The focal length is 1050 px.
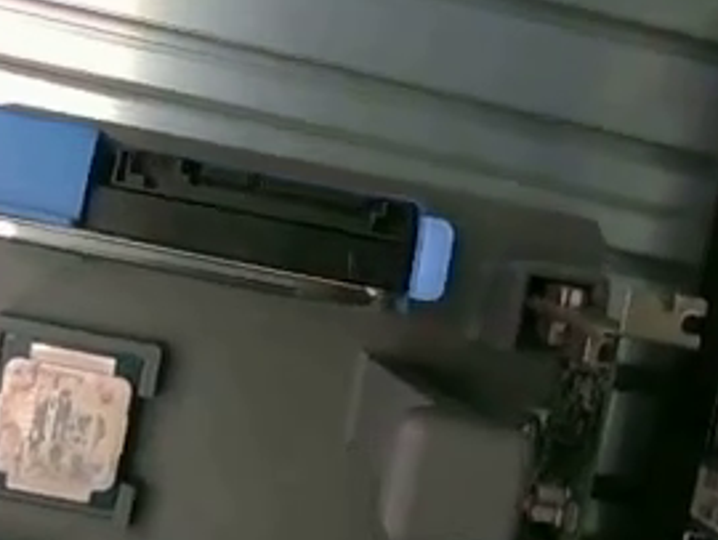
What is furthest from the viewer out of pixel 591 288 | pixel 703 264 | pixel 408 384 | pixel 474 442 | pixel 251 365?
pixel 703 264

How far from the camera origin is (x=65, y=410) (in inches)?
13.26

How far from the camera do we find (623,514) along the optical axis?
381 millimetres

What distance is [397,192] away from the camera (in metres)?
0.36

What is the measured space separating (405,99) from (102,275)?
0.12 m

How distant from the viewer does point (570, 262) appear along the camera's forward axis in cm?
36.9

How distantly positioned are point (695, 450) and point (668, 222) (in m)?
0.08

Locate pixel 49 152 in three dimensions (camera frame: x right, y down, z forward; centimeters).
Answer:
(-6.1, -2.3, 20.1)

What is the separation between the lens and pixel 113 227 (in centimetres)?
20.7

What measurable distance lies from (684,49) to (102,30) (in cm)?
20.5

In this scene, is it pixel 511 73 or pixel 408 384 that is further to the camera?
pixel 511 73

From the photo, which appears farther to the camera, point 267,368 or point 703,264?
point 703,264

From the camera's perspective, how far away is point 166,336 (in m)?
0.35

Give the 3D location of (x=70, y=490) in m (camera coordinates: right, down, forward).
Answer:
(-0.095, 0.073, 0.338)

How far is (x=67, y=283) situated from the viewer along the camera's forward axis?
0.35 metres

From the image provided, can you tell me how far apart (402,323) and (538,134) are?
0.08 metres

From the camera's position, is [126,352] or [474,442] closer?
[474,442]

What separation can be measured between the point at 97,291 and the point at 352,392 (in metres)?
0.09

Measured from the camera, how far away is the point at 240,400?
1.167 ft

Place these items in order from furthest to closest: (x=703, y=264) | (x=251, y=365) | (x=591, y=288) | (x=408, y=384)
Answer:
1. (x=703, y=264)
2. (x=251, y=365)
3. (x=591, y=288)
4. (x=408, y=384)

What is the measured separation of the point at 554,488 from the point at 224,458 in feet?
0.37

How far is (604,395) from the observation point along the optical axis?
0.29 meters

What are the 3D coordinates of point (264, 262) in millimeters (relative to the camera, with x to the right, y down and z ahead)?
(-19, -2, 211)
